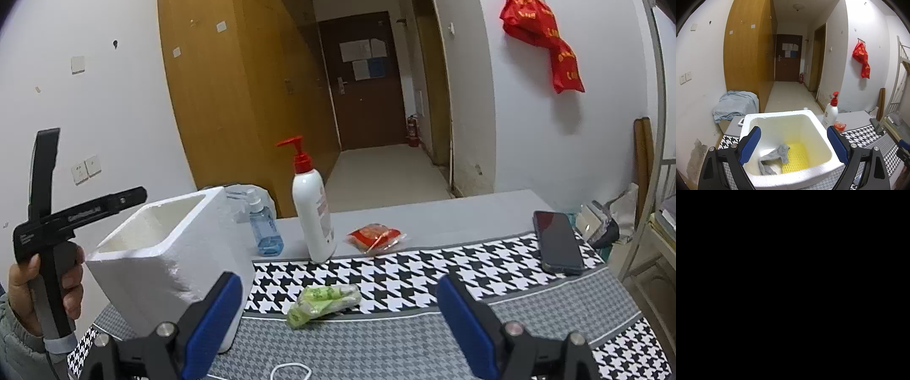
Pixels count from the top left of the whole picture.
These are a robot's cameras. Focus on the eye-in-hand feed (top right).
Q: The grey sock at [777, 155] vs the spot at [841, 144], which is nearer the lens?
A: The spot at [841, 144].
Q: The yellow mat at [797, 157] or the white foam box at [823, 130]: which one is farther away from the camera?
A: The yellow mat.
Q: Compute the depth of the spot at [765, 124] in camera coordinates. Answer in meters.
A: Approx. 0.218 m.
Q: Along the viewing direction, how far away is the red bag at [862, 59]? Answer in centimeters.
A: Approx. 97.3 cm.
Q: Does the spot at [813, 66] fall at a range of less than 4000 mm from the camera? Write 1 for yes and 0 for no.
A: 1
